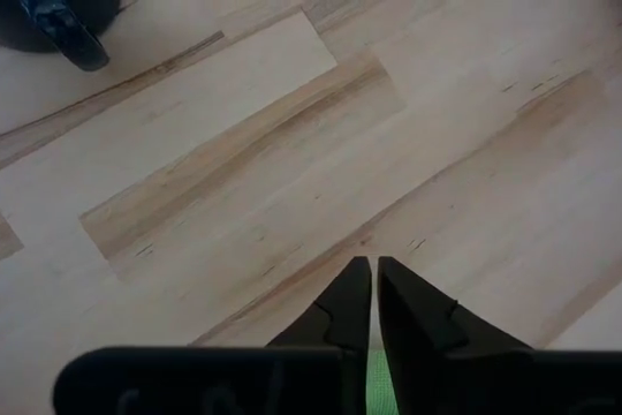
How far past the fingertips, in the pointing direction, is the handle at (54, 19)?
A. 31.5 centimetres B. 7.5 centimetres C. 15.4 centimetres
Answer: B.
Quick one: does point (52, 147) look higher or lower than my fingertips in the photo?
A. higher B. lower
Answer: A.
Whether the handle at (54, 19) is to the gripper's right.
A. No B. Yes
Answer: A.
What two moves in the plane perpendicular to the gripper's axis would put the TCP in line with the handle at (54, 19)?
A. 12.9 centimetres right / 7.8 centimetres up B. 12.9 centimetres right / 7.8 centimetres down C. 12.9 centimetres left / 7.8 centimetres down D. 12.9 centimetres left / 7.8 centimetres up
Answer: D.
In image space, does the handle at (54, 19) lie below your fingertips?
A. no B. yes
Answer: A.
